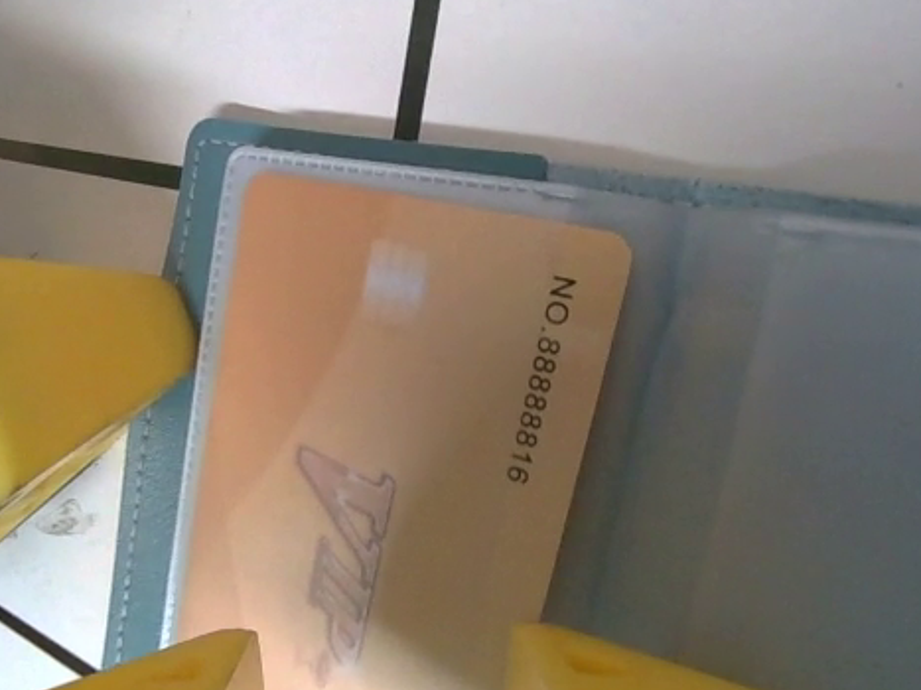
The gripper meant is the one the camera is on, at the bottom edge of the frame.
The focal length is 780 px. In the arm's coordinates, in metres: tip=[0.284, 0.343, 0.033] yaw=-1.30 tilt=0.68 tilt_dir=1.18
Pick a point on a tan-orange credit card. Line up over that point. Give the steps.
Tan-orange credit card: pixel (413, 344)
Where the gripper would land: (425, 639)
Gap right in the image ≈ -0.001 m
Gap up in the image ≈ 0.039 m
Image right, in the arm's axes = (cos(yaw), sin(yaw)) = (cos(-1.30), sin(-1.30)) = (0.267, -0.964)
Image up, in the arm's axes = (-sin(yaw), cos(yaw)) = (0.964, 0.267)
Move = gap right × image right + gap up × image up = -0.001 × (0.267, -0.964) + 0.039 × (0.964, 0.267) = (0.037, 0.011) m
Target = tip + move = (0.284, 0.343) + (0.037, 0.011) = (0.321, 0.354) m
Distance to move = √(0.037² + 0.011²) = 0.039 m
Lined up already (within 0.02 m)? 0.039 ≥ 0.02, so no
